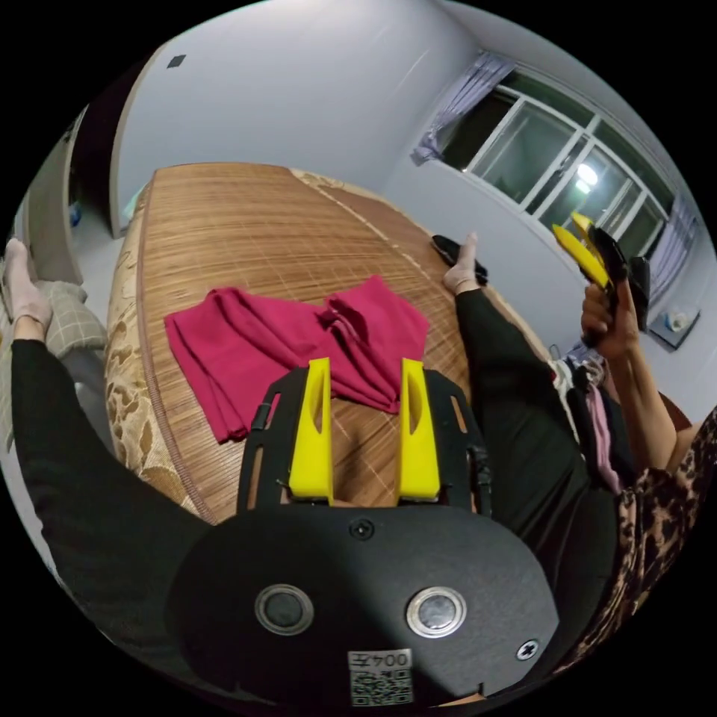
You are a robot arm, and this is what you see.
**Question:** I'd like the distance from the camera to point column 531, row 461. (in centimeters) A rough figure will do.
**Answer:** 29

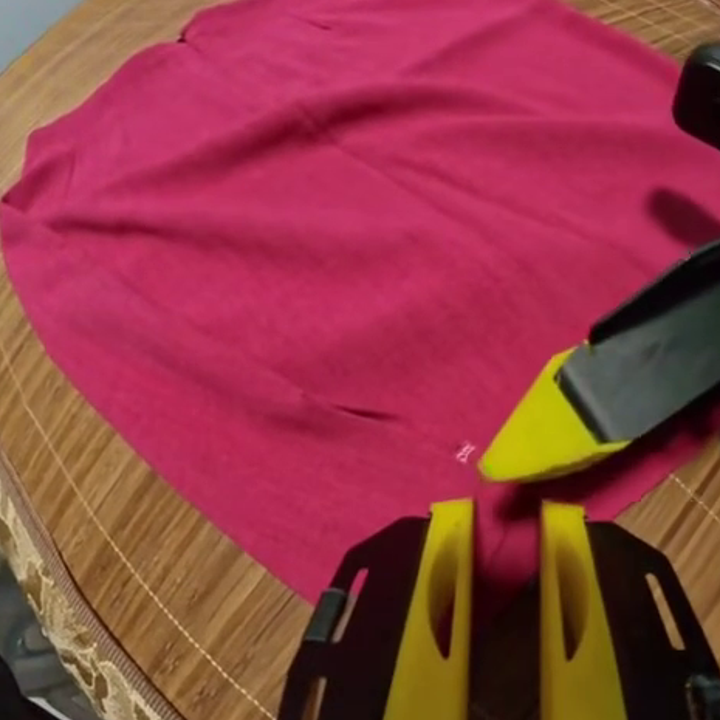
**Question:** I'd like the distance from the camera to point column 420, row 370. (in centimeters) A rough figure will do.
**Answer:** 24

